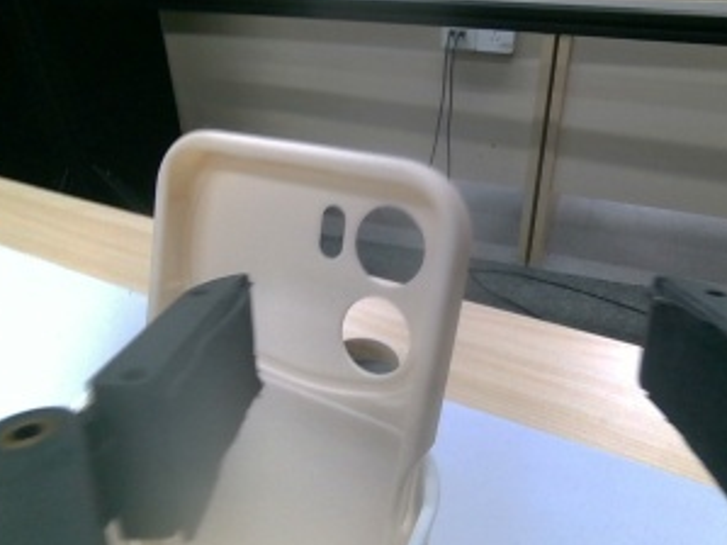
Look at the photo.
Operator: At what distance from the camera does the point at (365, 64) appear? [cm] Round it. Write numbers in words.
Robot: one hundred thirty-five centimetres
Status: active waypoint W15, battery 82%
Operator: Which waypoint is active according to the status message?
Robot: Waypoint W15
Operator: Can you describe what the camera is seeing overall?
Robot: A cream phone case stands upright in the middle, with dark gripper fingers on either side of the view. Behind it are a light wooden surface, a pale panel with a power outlet and cables, and a grey floor.
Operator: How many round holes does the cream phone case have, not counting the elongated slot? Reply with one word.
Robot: Two
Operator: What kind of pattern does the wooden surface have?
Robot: It has a light, fine wood grain running along it.
Operator: From this vantage point, how far off is the point at (200, 137)? [cm] Round it. Write numbers in words.
Robot: thirteen centimetres
Operator: What's the distance from my viewpoint to the case @ (288, 225)? [cm] Round it. Write numbers in words.
Robot: thirteen centimetres
